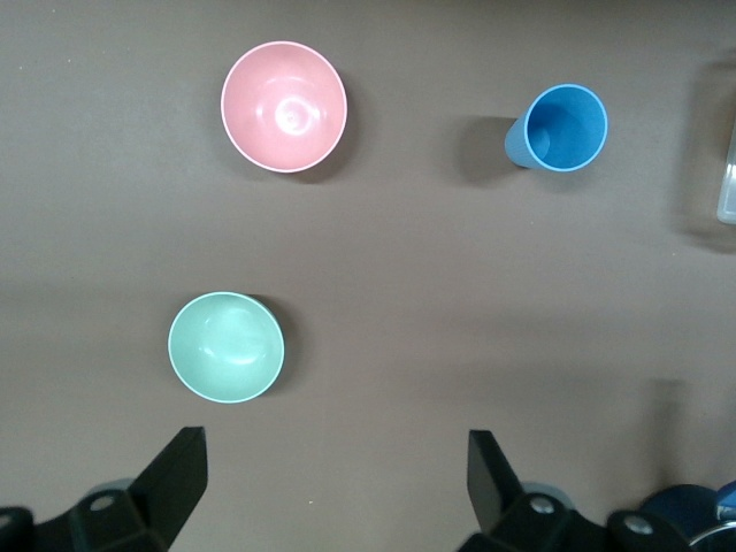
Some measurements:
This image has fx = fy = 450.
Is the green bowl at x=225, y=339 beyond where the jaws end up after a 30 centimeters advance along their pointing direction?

Yep.

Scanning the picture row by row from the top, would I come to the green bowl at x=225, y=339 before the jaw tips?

Yep.

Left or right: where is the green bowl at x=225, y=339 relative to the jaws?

left

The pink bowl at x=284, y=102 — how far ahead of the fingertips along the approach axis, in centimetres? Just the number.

38.2

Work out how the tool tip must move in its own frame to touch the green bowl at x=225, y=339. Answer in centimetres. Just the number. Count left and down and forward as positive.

(17.1, 6.6, 40.1)

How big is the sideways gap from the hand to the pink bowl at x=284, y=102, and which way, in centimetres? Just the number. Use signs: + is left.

8.6

